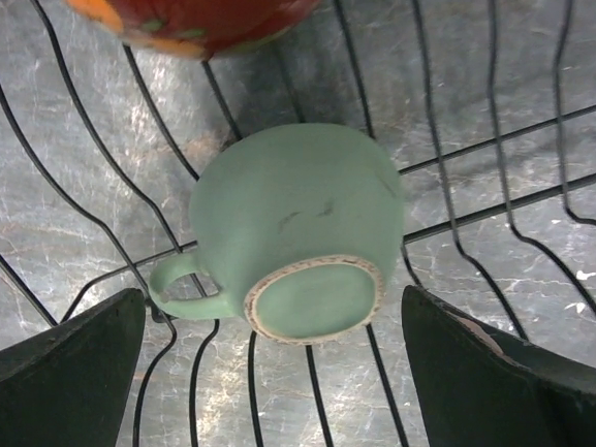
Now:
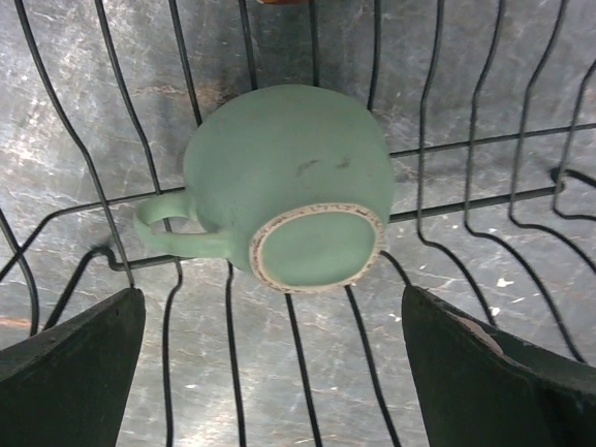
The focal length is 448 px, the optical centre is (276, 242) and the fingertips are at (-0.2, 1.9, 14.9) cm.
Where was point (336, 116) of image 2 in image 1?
[318, 155]
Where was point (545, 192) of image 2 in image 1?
out of view
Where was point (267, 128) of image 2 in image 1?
[248, 183]
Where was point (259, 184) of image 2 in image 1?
[244, 245]
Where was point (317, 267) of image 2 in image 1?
[321, 318]
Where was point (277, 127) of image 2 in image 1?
[257, 181]
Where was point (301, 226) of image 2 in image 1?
[290, 283]
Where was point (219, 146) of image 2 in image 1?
[208, 206]
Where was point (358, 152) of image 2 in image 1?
[344, 192]
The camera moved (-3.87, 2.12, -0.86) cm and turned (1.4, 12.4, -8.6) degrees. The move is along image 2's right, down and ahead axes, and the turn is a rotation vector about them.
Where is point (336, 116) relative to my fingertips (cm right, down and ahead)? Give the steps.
In image 1: (318, 155)
Lens distortion: small
With the camera's turn undone = (318, 155) rotated by (-1.4, -12.4, 8.6) degrees = (233, 166)
Shift in x = 233 - 336 = -103 px
Pixels from centre = 233 - 276 = -43 px
Depth = (focal length × move right - pixels from centre × move ahead) / shift = (448 × (-3.87) - (-43) × (-0.86)) / (-103) = (-1733.76 - 36.98) / (-103) = -1770.74 / (-103) = 17.2 cm
Right of the camera = (x - centre x) × depth / focal length = (336 - 276) × 17.2 / 448 = 2.3 cm
Down from the camera = (y - centre y) × depth / focal length = (116 - 242) × 17.2 / 448 = -4.8 cm
Offset = (right, down, depth) - fingertips = (2.3, -4.8, 17.2) - (-0.2, 1.9, 14.9) = (2.5, -6.7, 2.3) cm
Would closing now pinch that exact spot? no
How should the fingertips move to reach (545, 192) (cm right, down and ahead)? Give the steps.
In image 1: out of view, so can't triangulate
Depth by eye ≈ 24.3 cm
Right of the camera ≈ 14.8 cm
Down from the camera ≈ -2.8 cm
Offset = (right, down, depth) - fingertips = (14.8, -2.8, 24.3) - (-0.2, 1.9, 14.9) = (15.0, -4.7, 9.4) cm
Would closing now pinch that exact spot? no
